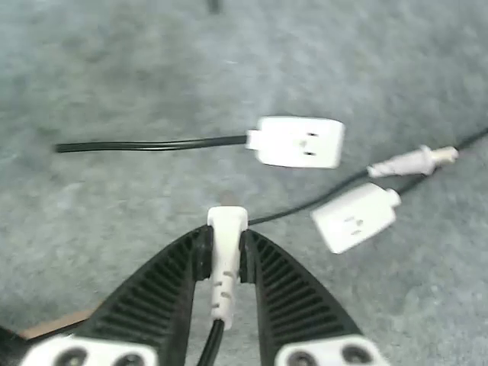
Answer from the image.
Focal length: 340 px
the white plug seen at column 285, row 141 how wide
(Unit: inches) Just the number.
1.2
How much distance separates the camera from the white plug seen at column 285, row 141? (Unit: inches) Just the number.
8.3
I'm curious how long the white plug seen at column 285, row 141 is. (Unit: inches) Just the number.
2.4
